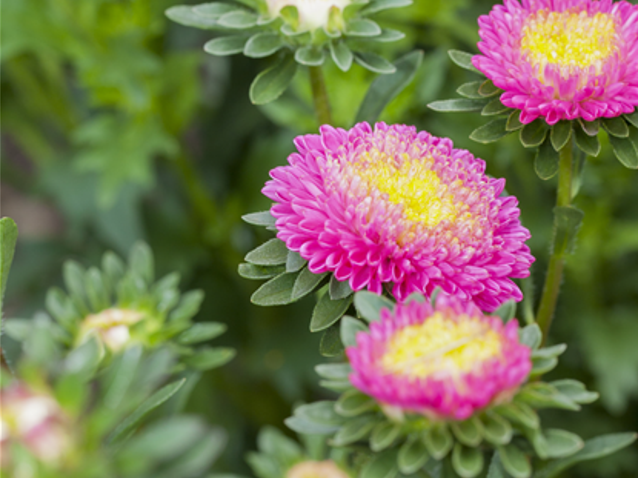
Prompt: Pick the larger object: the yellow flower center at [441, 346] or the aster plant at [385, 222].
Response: aster plant

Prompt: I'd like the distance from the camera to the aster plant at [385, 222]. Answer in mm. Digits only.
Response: 348

